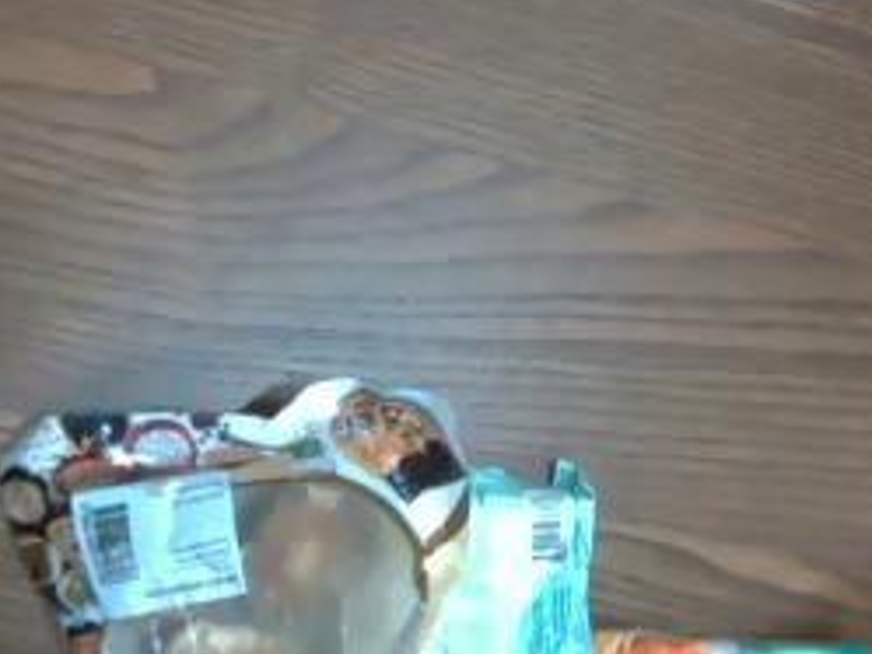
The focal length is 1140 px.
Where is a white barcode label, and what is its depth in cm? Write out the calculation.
Location: (162, 550)
Opposite edges: (83, 558), (236, 534)
Apparent size = sqrt((236 - 83)^2 + (558 - 534)^2) = 155 px
Actual size ≈ 4.8 cm
Depth = focal length * actual size / apparent size = 1140 * 4.8 / 155 = 35.3 cm
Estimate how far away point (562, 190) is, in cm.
41.9
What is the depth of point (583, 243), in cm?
41.9
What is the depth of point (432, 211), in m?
0.405
